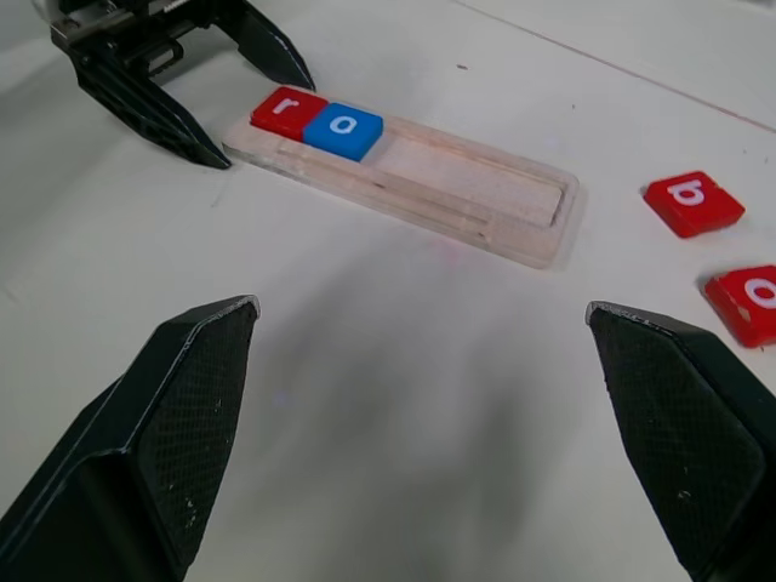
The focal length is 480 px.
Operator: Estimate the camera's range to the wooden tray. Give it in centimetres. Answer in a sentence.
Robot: The wooden tray sits about 23 cm away.
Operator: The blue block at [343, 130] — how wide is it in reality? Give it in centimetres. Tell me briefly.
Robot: About 3 cm, judging by the image.
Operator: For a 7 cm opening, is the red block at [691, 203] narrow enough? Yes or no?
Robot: yes
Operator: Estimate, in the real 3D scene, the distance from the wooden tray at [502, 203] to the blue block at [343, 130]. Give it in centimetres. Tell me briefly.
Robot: Straight line: 9 cm.
